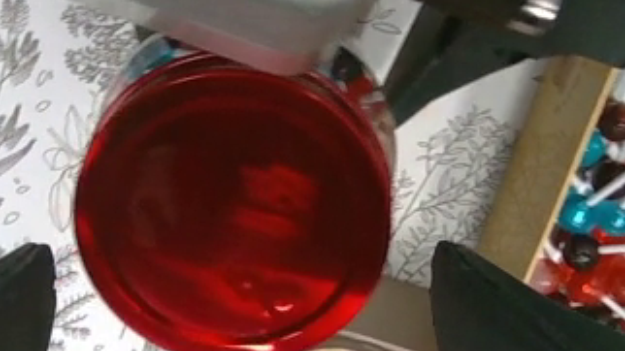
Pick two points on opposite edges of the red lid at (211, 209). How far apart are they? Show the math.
True size ≈ 6.0 cm
Opposite edges: (78, 183), (386, 243)
Apparent size = √((386 - 78)² + (243 - 183)²) = 314 px
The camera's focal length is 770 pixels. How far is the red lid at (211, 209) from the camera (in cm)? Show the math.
Distance = focal length · true size / apparent size = 770 · 6.0 / 314 = 14.7 cm
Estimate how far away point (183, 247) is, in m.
0.15
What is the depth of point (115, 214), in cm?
14.8
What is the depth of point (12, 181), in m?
0.29
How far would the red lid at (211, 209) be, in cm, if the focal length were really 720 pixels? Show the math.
Distance = focal length · true size / apparent size = 720 · 6.0 / 314 = 13.8 cm
